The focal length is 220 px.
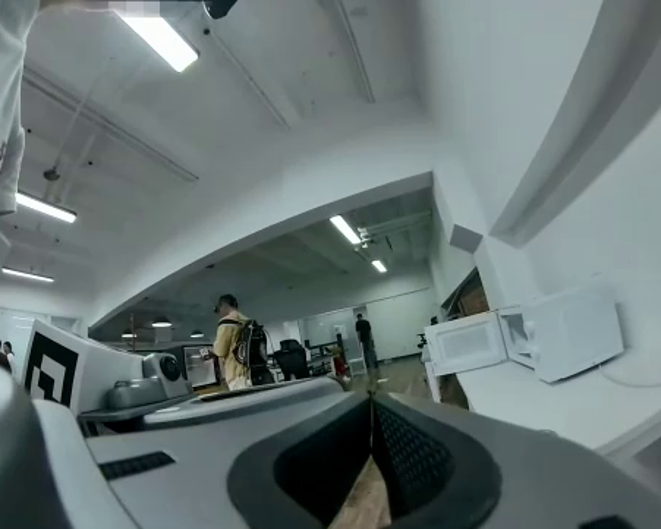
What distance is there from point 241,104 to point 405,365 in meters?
5.273

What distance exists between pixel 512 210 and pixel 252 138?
2796 millimetres

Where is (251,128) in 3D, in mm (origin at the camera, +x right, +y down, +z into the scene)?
(-966, -1583, 2410)

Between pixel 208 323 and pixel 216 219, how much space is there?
4.102m

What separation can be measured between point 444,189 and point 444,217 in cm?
26.0

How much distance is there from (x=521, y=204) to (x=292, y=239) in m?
3.941

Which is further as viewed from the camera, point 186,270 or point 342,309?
point 342,309

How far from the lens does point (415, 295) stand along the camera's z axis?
4.709 m

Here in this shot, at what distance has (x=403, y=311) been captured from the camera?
4.733 meters

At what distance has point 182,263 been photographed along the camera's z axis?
8.478 feet

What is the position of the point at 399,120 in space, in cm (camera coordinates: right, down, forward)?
(57.9, -133.8, 179.6)

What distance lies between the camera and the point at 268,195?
2182mm

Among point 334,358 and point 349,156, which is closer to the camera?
point 349,156

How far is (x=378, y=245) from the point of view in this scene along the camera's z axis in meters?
4.803

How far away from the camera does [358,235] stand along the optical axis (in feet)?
13.502

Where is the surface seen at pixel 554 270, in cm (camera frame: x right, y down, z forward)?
(104.5, 0.6, 71.9)

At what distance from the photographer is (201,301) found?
5.684m

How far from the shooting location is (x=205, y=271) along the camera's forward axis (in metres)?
4.980

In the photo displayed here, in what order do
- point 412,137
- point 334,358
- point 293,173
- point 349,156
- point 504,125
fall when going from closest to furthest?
point 504,125, point 412,137, point 349,156, point 293,173, point 334,358

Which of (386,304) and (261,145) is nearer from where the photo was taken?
(261,145)

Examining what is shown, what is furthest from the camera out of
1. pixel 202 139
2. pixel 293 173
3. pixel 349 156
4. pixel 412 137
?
pixel 202 139

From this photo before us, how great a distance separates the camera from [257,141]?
2.533m

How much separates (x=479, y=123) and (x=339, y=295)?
435.8 centimetres
